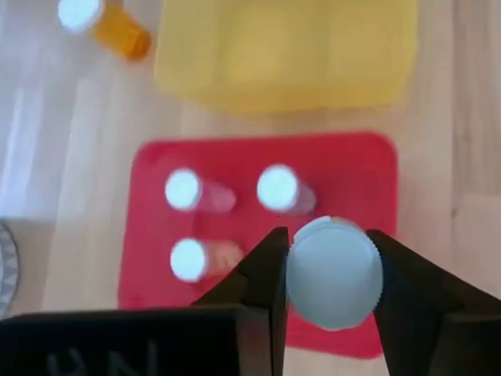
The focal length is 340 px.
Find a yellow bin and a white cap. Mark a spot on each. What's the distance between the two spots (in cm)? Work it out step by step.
Yellow bin: pixel (258, 55), depth ≈ 30.2 cm
White cap: pixel (334, 262), depth ≈ 8.9 cm
Offset in the image plane ≈ 14.8 cm
Depth offset = 30.2 − 8.9 = 21.3 cm
Straight-line distance = √(offset in the image plane² + depth offset²) = √(14.8² + 21.3²) = 25.9 cm
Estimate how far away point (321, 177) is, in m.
0.268
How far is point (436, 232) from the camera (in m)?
0.240
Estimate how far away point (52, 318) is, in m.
0.036
